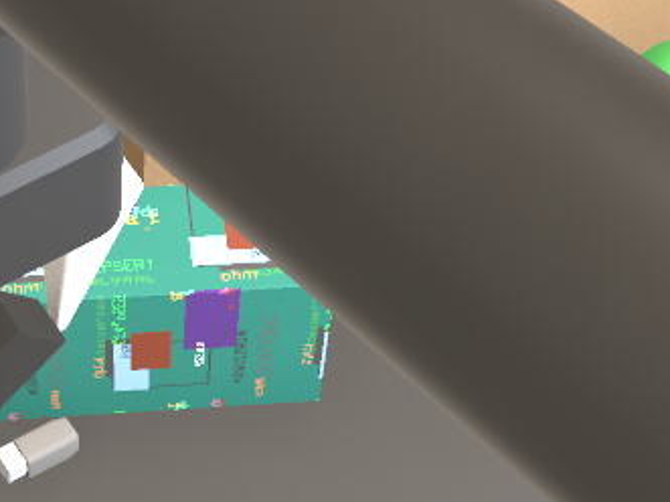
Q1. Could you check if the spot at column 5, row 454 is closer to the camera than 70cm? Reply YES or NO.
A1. NO.

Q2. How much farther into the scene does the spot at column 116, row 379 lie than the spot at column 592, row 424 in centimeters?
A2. 57.3cm.

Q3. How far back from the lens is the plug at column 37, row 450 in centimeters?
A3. 86.9cm.

